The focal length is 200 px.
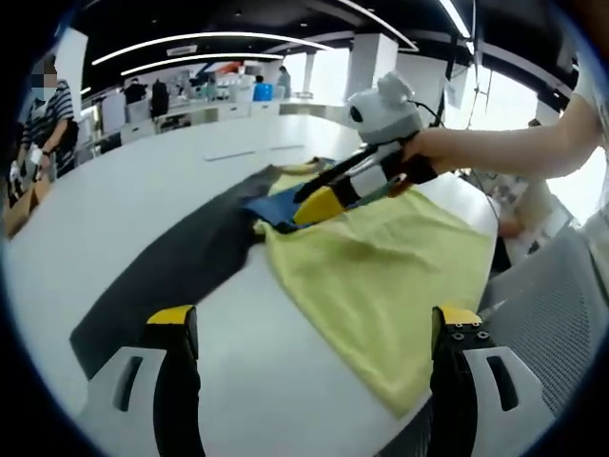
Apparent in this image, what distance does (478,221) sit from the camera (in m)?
0.356

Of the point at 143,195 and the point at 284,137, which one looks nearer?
the point at 143,195

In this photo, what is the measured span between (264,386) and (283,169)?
371mm

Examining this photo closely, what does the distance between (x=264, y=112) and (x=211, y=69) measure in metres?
4.516

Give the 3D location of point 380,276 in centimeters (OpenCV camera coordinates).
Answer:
(7.6, 5.8, 21.7)

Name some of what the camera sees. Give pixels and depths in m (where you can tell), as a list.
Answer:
- white table (123, 209)
- dark template (181, 257): 0.198 m

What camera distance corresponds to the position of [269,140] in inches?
23.49

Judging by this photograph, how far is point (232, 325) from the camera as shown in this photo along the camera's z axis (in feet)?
0.520

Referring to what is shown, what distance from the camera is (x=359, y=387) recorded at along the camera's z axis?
0.126m

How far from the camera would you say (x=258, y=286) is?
0.195m

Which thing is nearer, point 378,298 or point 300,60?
point 378,298

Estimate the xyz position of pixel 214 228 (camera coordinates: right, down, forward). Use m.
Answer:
(-0.129, 0.004, 0.242)

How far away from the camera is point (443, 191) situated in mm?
451

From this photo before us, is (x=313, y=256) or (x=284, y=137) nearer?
(x=313, y=256)

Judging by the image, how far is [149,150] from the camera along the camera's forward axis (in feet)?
1.649

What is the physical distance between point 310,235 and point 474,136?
25.2 cm

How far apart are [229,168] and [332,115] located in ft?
9.903

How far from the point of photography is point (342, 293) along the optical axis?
0.640 ft
